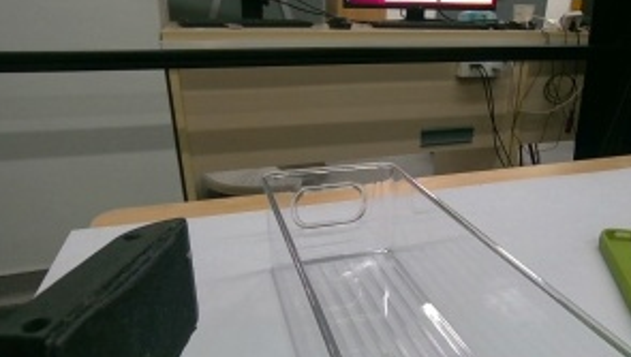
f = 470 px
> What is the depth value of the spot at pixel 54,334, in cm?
5.9
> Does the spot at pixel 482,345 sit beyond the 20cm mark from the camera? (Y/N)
Y
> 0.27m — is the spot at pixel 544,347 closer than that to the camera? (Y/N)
Y
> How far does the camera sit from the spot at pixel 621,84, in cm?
133.3
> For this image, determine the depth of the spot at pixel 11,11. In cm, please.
123.5
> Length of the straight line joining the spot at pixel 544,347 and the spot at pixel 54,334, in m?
0.191
